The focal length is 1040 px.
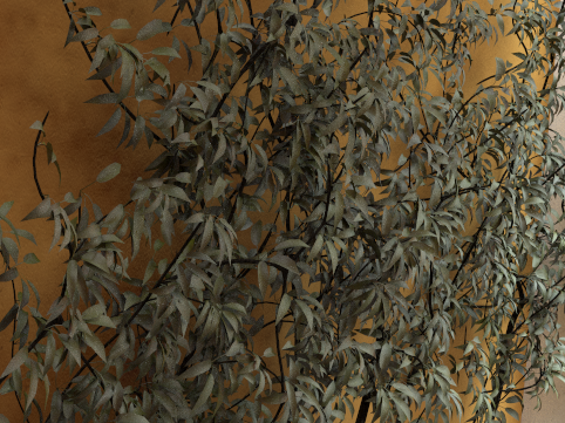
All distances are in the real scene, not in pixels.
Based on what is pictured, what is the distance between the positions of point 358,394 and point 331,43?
0.92 metres

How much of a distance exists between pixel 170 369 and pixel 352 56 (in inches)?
34.8

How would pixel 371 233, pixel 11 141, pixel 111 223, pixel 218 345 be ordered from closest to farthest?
pixel 111 223
pixel 11 141
pixel 371 233
pixel 218 345

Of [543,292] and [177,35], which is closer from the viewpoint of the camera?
[177,35]

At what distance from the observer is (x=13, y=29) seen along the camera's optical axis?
2.20 meters

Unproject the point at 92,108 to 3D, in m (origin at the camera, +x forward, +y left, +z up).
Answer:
(2.38, 0.44, 0.24)

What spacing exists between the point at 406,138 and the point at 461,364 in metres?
0.70

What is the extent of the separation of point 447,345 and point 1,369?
1283 millimetres

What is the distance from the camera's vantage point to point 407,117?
2.65 m

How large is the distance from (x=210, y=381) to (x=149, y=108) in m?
0.74

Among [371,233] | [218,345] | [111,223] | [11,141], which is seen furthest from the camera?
[218,345]

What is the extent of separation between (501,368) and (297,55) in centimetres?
168

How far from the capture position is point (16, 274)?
187 centimetres

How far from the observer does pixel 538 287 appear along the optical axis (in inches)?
141

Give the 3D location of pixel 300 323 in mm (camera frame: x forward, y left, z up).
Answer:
(2400, -42, -258)

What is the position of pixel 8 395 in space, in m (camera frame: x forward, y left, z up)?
(2.30, 0.60, -0.40)

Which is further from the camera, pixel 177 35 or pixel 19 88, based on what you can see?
pixel 177 35

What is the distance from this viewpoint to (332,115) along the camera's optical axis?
2582 millimetres

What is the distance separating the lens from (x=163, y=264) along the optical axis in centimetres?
211

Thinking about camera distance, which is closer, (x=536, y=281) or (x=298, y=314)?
(x=298, y=314)

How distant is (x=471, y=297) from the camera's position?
3.83 meters

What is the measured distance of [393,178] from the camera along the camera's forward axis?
9.45 ft

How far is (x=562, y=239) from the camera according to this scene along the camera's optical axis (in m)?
3.65
